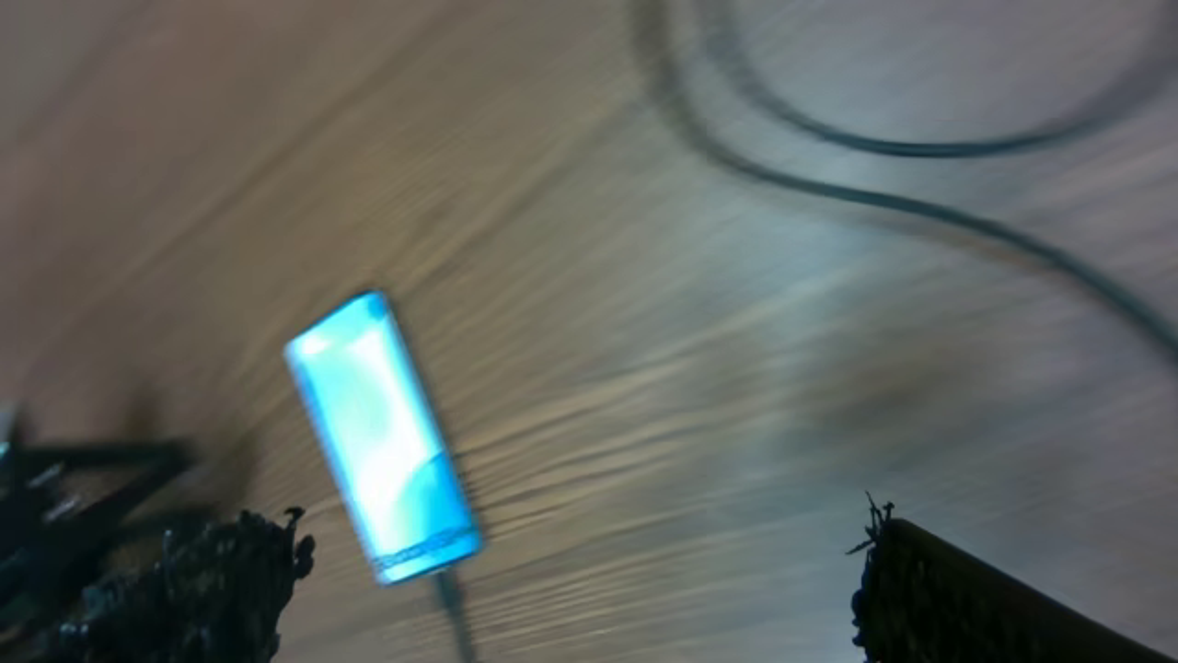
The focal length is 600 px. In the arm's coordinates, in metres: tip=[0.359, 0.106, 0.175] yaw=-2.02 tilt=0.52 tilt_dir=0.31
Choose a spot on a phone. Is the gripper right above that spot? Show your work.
Phone: pixel (385, 442)
Going straight down, the gripper lands at: (736, 383)
Gap right in the picture ≈ -0.191 m
Gap up in the picture ≈ -0.044 m
Picture right, in the arm's axes = (cos(yaw), sin(yaw)) = (cos(-2.02), sin(-2.02)) = (-0.434, -0.901)
Picture up, in the arm's axes = (-sin(yaw), cos(yaw)) = (0.901, -0.434)
Move = gap right × picture right + gap up × picture up = -0.191 × (-0.434, -0.901) + (-0.044) × (0.901, -0.434) = (0.043, 0.191) m
New position = tip + move = (0.359, 0.106) + (0.043, 0.191) = (0.402, 0.297) m
Distance to move = √(0.043² + 0.191²) = 0.196 m
Lined up (within 0.02 m)? 0.196 ≥ 0.02, so no
